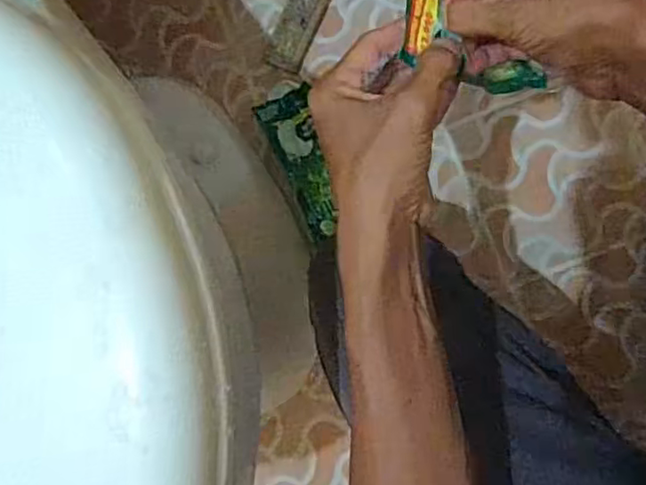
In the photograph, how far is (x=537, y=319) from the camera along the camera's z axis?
69.3 centimetres

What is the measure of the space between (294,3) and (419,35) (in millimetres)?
454

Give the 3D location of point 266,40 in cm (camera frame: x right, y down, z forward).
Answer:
(-6.8, -25.3, 76.0)

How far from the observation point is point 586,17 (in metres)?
0.269

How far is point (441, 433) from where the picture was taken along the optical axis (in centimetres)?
32.4

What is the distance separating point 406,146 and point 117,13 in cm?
61.6

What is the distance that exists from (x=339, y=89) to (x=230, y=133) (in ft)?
1.521

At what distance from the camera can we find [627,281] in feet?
2.186

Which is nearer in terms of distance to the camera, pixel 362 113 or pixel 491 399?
pixel 362 113

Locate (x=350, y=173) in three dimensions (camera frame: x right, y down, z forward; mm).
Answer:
(15, -36, 311)

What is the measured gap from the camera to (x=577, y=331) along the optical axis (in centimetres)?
68.0

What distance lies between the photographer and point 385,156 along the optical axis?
297 mm

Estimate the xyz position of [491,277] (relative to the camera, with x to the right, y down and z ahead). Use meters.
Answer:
(0.198, 0.039, 0.708)

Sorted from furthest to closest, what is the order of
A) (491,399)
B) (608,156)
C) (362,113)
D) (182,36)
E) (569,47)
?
(182,36) > (608,156) > (491,399) > (362,113) > (569,47)

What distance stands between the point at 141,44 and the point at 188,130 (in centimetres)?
16.5

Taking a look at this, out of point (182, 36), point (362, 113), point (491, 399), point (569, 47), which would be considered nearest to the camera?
point (569, 47)

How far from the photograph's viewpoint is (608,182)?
66.7cm

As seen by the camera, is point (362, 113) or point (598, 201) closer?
point (362, 113)

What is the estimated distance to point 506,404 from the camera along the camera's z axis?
45.6 cm

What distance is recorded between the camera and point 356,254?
0.308 m

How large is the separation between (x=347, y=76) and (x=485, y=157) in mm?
411

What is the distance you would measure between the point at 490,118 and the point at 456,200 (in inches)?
4.10
